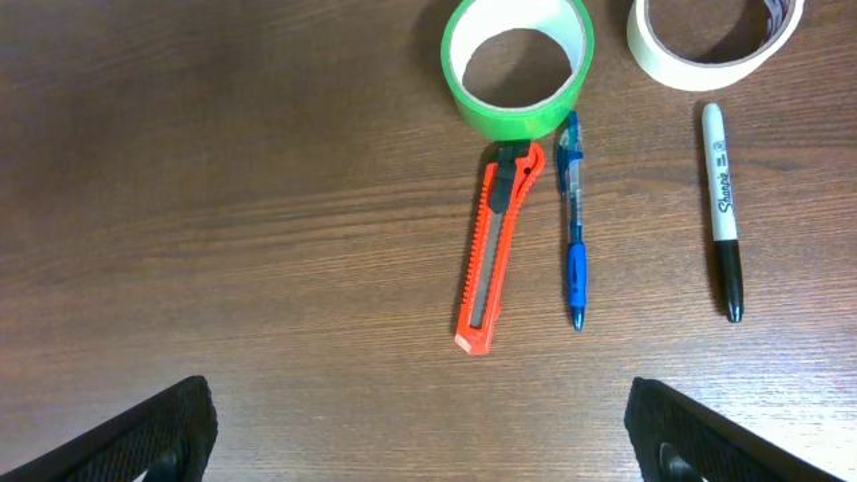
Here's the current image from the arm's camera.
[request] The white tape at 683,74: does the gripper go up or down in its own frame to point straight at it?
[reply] up
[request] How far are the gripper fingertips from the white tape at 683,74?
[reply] 27.3 centimeters
